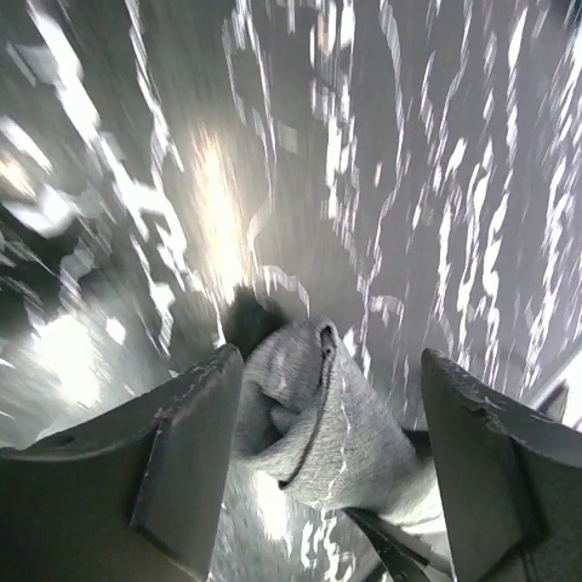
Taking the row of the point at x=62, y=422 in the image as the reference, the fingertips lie above it.
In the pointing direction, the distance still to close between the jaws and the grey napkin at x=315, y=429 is 1.0 cm.
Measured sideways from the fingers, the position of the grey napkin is 0.9 cm left.
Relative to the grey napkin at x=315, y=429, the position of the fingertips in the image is higher.
